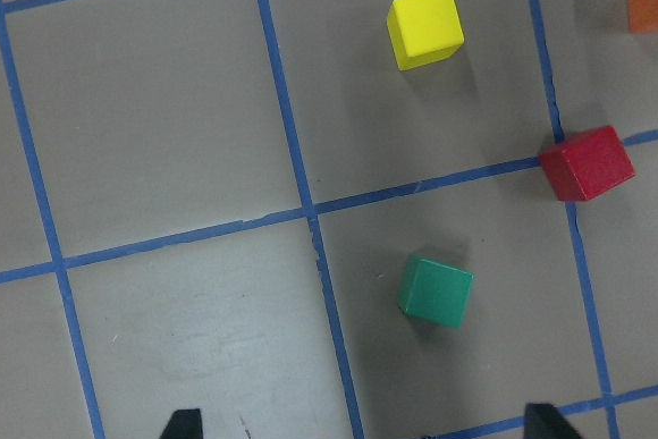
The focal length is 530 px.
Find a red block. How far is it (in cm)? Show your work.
Position in the image: (585, 165)
Edge pixels: (572, 136), (602, 193)
Apparent size = √((602 − 572)² + (193 − 136)²) = 64 px
Real size ≈ 5.6 cm
Depth = focal length × real size / apparent size = 530 × 5.6 / 64 = 46.4 cm
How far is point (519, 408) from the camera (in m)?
0.502
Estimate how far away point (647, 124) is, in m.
0.492
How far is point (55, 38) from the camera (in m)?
0.479
